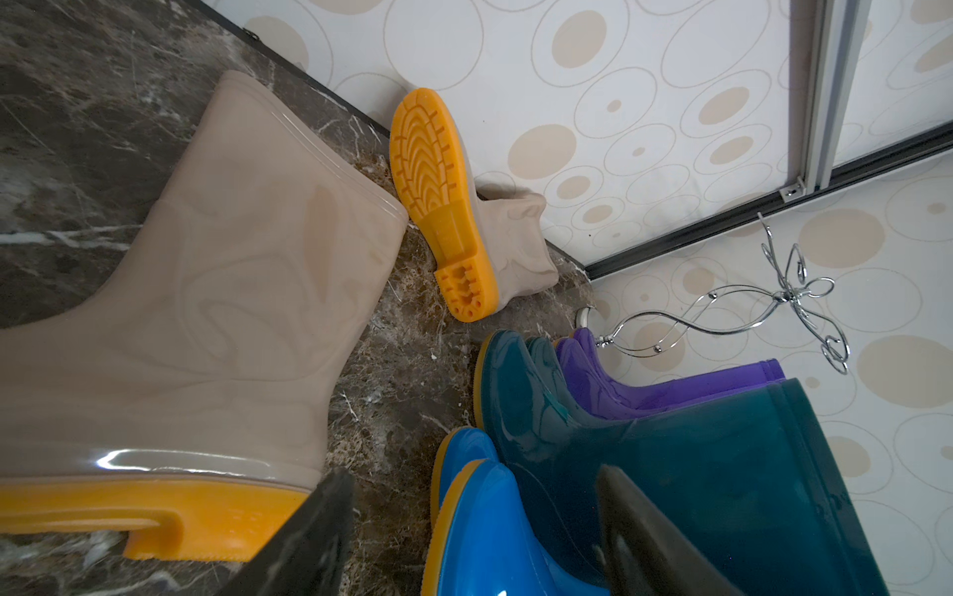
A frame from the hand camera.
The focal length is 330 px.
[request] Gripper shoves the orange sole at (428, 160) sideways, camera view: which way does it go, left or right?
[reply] left
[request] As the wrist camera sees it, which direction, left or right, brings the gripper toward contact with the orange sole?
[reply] left
